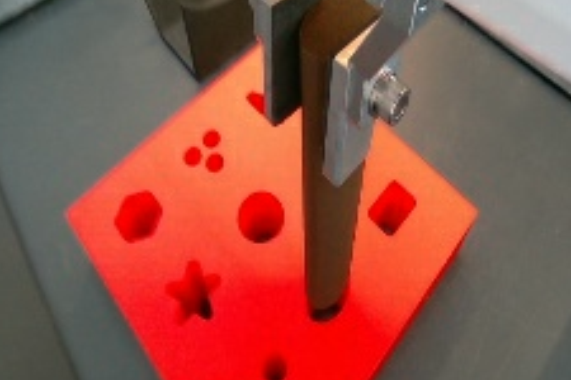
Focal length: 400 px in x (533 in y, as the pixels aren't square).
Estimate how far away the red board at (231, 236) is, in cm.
28.1
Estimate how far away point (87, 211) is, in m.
0.31
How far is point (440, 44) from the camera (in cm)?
45.7
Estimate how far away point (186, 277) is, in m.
0.29
